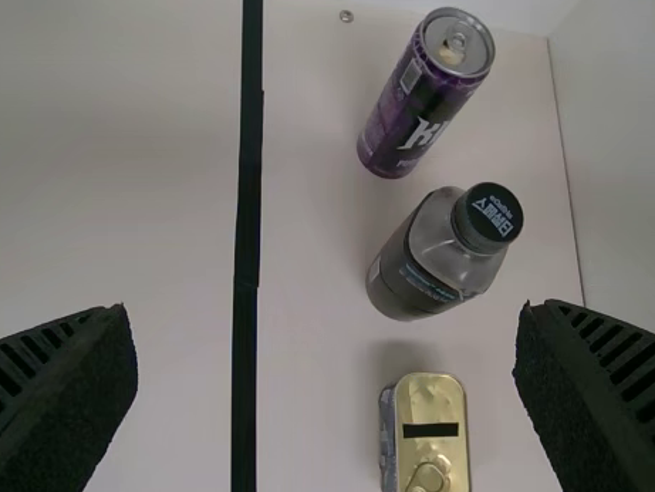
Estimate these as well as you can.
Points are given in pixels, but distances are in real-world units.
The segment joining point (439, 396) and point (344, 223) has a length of 16.5cm.
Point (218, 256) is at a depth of 44.6cm.
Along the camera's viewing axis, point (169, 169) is 46.1cm out.
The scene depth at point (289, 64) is 51.8cm.
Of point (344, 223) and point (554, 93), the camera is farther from point (554, 93).
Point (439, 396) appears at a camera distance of 39.8cm.
